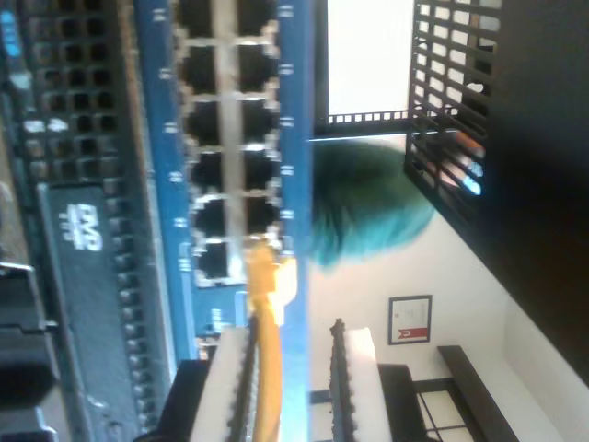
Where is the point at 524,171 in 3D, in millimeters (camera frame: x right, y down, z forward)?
(137, -29, 348)

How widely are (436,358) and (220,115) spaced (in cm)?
408.1

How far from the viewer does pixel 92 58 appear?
0.436 ft

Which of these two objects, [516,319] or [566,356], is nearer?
[566,356]

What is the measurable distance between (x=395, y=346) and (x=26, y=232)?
12.793 feet

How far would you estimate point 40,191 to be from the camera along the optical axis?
0.475ft

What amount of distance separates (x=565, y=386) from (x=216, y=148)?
3.489 m

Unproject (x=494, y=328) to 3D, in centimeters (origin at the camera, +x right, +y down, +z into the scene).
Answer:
(133.7, 75.6, 390.0)

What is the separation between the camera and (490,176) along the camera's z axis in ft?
1.294

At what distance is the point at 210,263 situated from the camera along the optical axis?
17.2cm

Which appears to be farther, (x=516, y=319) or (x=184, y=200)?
(x=516, y=319)

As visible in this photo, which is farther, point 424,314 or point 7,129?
point 424,314

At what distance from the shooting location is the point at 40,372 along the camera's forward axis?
0.167 meters

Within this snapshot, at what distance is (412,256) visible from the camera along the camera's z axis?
3.488 m

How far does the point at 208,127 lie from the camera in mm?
154

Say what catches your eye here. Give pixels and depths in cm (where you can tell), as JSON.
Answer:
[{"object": "blue network switch", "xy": [294, 110], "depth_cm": 15.5}, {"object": "cable", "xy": [268, 369]}]

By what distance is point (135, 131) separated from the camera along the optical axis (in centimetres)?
14.2

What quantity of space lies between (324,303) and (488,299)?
3.618 feet
